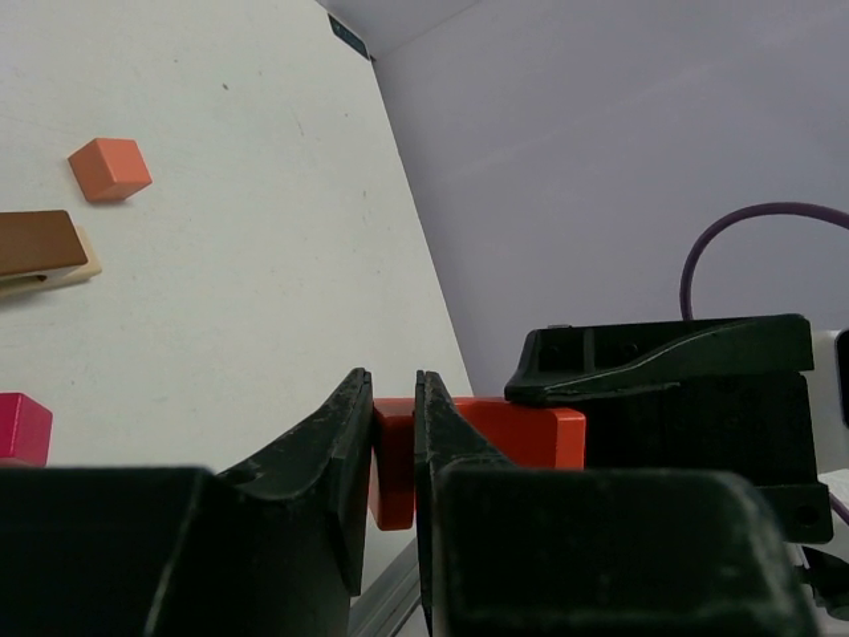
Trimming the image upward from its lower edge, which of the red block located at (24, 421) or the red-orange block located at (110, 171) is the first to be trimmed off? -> the red block
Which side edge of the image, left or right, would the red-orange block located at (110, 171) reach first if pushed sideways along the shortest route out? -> left
